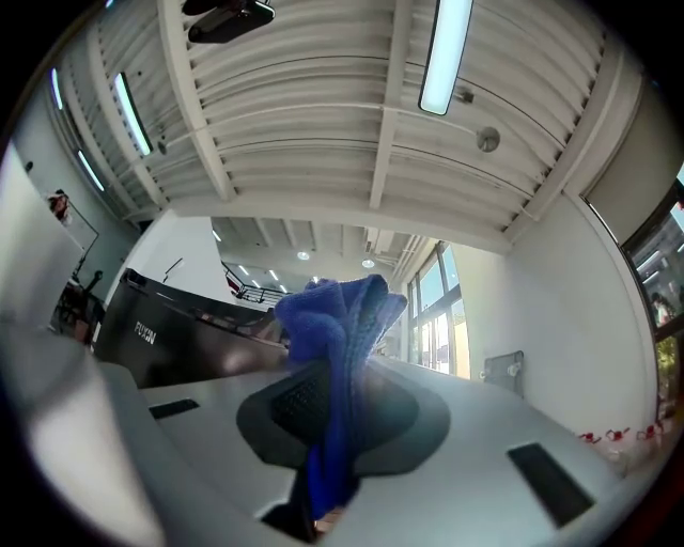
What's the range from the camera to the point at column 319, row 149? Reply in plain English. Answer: The distance from the camera to the point at column 319, row 149 is 4.5 feet.
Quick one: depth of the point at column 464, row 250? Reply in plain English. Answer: From where the picture was taken, the point at column 464, row 250 is about 9.1 feet away.
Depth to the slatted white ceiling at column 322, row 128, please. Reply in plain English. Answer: From the look of it, the slatted white ceiling at column 322, row 128 is 3.9 feet from the camera.
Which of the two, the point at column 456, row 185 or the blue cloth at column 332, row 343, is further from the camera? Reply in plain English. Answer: In terms of distance to the camera, between the point at column 456, row 185 and the blue cloth at column 332, row 343 the larger belongs to the point at column 456, row 185.
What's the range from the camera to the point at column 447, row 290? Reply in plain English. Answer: The range from the camera to the point at column 447, row 290 is 12.6 feet.
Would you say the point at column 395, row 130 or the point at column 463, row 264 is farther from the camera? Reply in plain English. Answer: Given the point at column 395, row 130 and the point at column 463, row 264, the farther one from the lens is the point at column 463, row 264.
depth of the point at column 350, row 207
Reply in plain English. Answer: The z-distance from the camera to the point at column 350, row 207 is 5.6 feet.
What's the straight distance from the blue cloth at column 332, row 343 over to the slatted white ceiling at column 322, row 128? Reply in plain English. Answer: Going straight from the blue cloth at column 332, row 343 to the slatted white ceiling at column 322, row 128 covers 5.9 feet.
